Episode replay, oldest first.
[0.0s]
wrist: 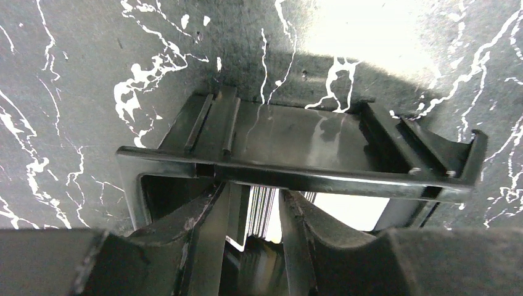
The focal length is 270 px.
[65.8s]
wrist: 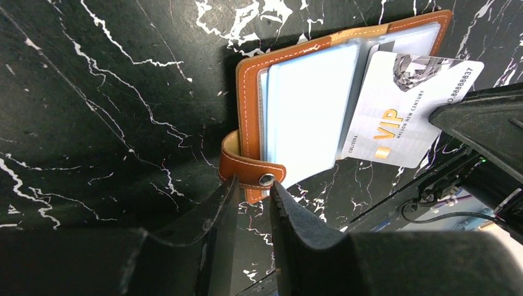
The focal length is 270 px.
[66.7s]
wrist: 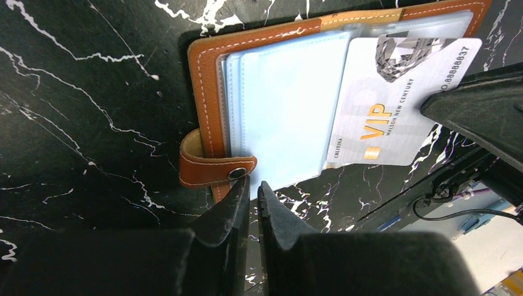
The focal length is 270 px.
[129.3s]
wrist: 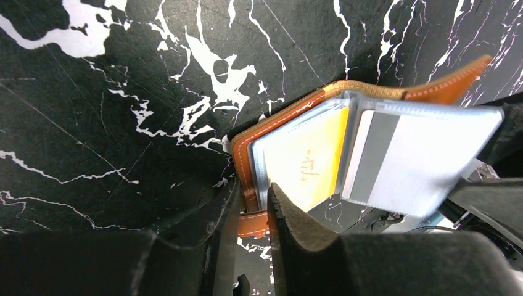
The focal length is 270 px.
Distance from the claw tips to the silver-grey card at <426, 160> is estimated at 0.097 m.
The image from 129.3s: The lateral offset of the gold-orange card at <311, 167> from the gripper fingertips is 0.036 m right.
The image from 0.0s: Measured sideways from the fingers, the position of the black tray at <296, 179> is 0.018 m right.
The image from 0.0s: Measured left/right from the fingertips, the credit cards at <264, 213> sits 0.008 m right.
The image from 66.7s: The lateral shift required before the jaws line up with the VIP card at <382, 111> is 0.071 m right.
